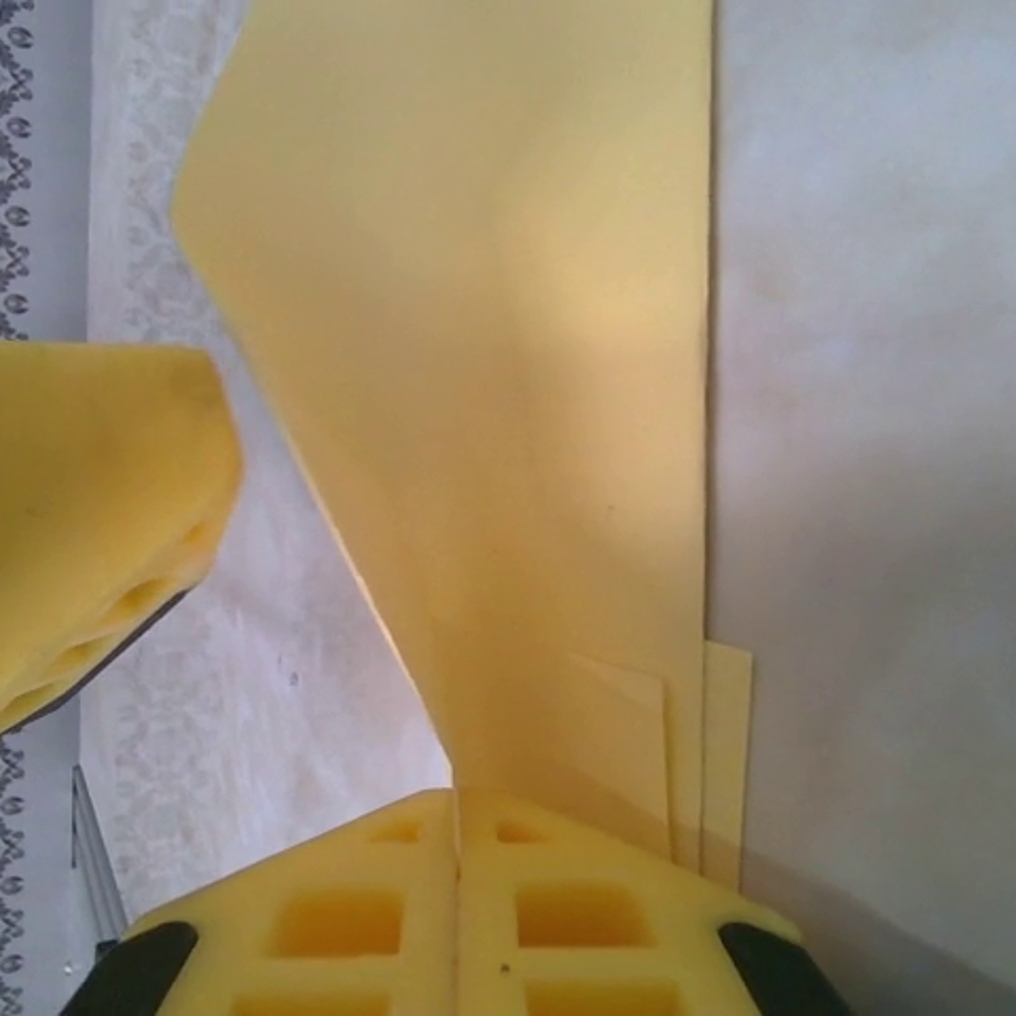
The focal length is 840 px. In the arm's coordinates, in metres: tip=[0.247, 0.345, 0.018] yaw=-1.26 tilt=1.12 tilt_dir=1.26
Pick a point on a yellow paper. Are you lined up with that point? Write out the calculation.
Yellow paper: pixel (443, 202)
Spot straight below the gripper: (561, 815)
Gap right in the picture ~ -0.017 m
Gap up in the picture ~ 0.083 m
Picture right, in the arm's axes = (cos(yaw), sin(yaw)) = (cos(-1.26), sin(-1.26)) = (0.306, -0.952)
Picture up, in the arm's axes = (-sin(yaw), cos(yaw)) = (0.952, 0.306)
Move = gap right * picture right + gap up * picture up = -0.017 * (0.306, -0.952) + 0.083 * (0.952, 0.306) = (0.074, 0.042) m
Target = tip + move = (0.247, 0.345) + (0.074, 0.042) = (0.321, 0.387) m
Length of the move = sqrt(0.074**2 + 0.042**2) = 0.085 m
Lined up (within 0.02 m)? 0.085 >= 0.02, so no
